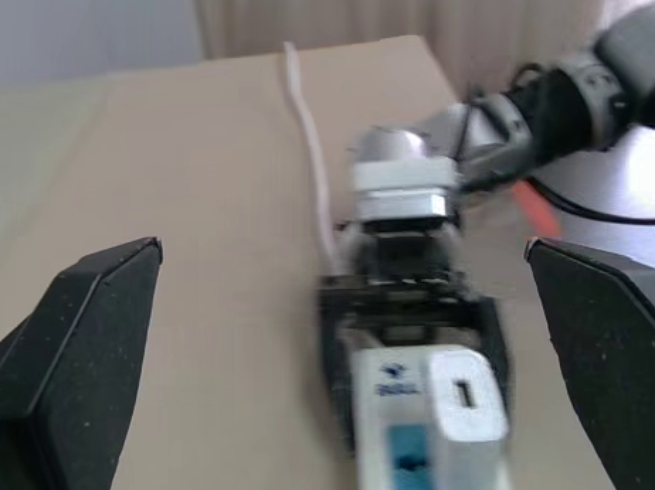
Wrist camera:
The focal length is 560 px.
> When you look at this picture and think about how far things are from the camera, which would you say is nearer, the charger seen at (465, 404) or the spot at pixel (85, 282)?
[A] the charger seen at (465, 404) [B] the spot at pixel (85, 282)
[B]
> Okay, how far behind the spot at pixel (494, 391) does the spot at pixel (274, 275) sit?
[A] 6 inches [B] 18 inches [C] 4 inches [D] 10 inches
[A]
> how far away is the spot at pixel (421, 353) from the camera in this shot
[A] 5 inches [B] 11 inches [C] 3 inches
[B]
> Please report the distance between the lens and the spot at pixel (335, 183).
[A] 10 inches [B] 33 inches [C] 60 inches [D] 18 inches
[D]
